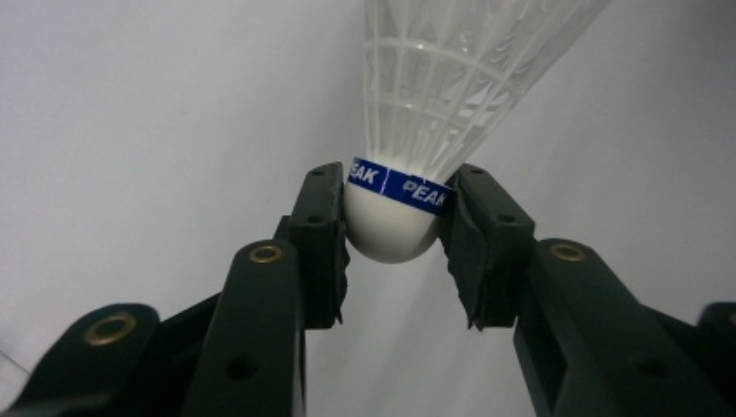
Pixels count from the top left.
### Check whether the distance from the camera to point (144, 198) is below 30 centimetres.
Yes.

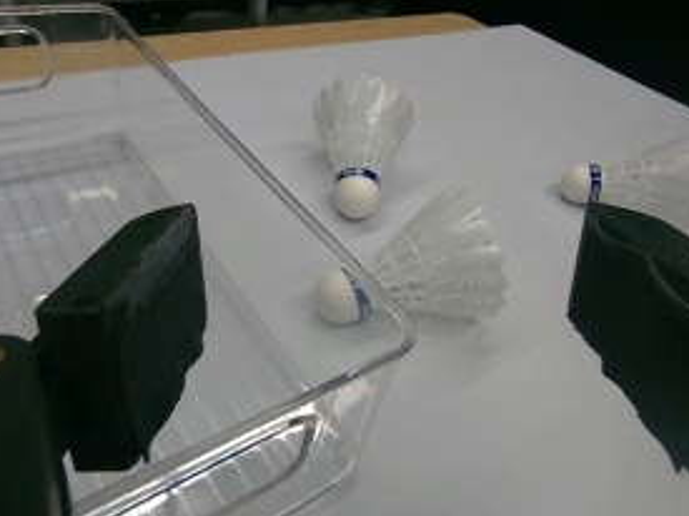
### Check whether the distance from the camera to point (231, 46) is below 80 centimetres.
Yes.

